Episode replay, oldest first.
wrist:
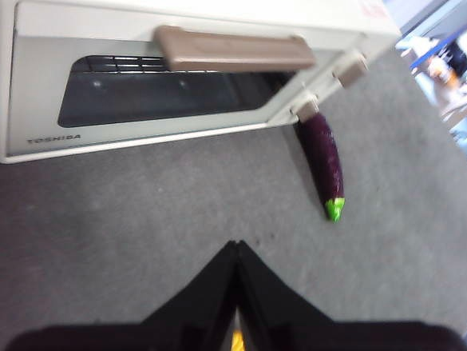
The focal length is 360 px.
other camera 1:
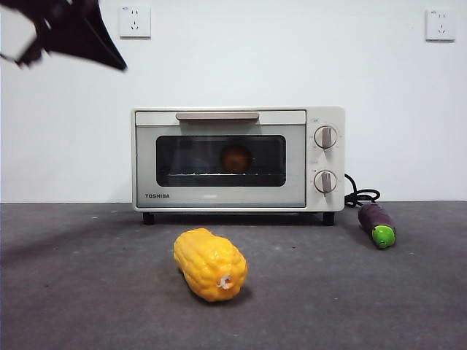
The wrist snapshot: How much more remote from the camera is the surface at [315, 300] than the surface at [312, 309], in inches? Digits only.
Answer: 13.7
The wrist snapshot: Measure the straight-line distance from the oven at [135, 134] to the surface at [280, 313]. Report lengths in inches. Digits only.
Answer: 11.8
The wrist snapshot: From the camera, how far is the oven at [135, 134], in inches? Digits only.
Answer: 13.9
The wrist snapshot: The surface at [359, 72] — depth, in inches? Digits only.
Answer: 15.1
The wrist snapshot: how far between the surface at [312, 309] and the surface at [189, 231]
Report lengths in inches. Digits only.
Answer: 12.3
